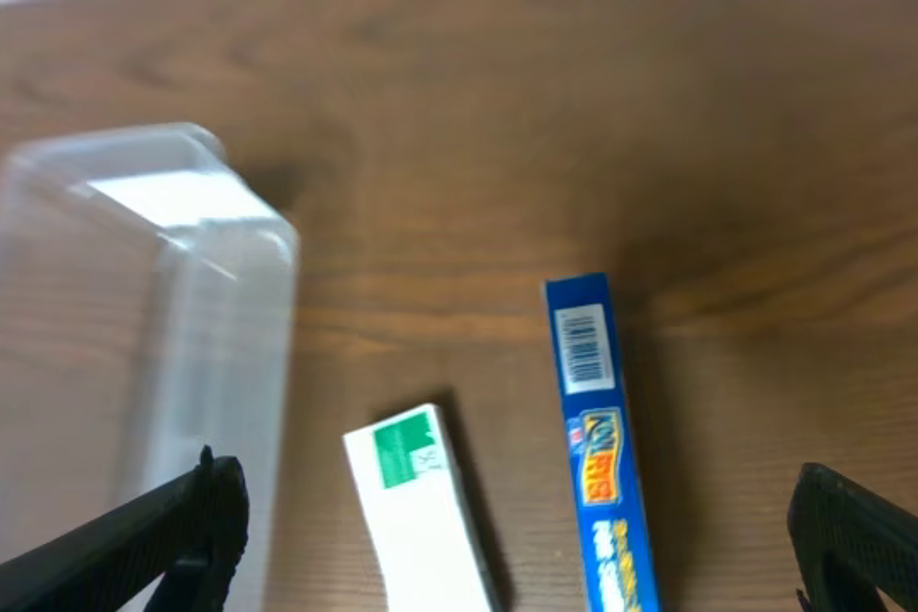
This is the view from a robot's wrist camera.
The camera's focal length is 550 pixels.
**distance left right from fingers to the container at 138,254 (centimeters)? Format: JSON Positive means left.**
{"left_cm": 27.3}

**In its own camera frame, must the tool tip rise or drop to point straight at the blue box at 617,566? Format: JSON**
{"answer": "down"}

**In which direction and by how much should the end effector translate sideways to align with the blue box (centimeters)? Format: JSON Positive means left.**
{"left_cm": -3.4}

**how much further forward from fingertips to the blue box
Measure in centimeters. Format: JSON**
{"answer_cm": 6.3}

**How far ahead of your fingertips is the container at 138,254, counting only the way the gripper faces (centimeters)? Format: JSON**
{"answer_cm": 29.7}

